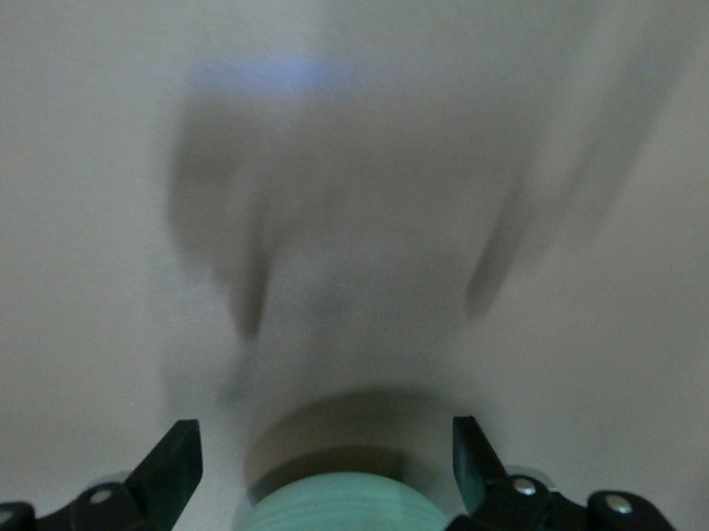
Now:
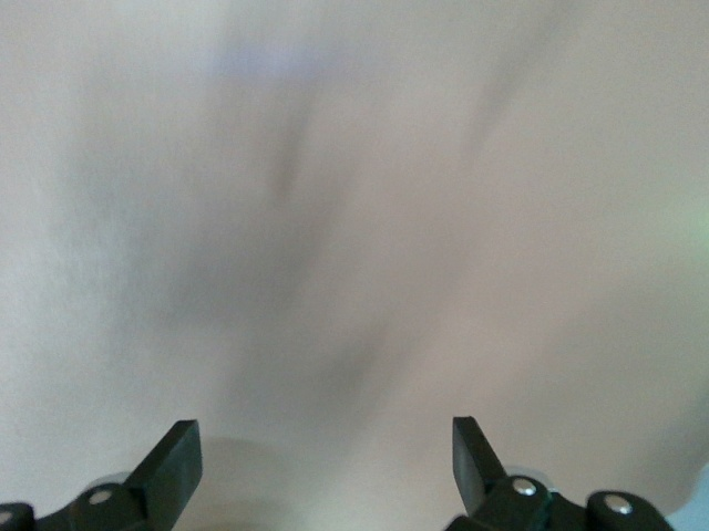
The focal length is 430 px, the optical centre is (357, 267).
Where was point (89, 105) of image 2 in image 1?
out of view
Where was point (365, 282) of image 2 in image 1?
out of view
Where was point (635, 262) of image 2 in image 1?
out of view
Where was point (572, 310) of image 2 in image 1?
out of view
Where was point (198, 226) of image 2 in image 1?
out of view
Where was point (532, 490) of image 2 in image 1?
on the gripper
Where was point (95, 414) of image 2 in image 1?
[128, 109]
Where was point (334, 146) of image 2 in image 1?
out of view
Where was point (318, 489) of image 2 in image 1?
[541, 335]
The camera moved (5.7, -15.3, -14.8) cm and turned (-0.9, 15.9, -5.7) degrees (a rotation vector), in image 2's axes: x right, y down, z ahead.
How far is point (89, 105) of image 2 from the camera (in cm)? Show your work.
Same point in image 1: out of view, so can't triangulate
Depth: about 18.2 cm
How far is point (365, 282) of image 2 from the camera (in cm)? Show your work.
Same point in image 1: out of view, so can't triangulate
Depth: about 26.5 cm
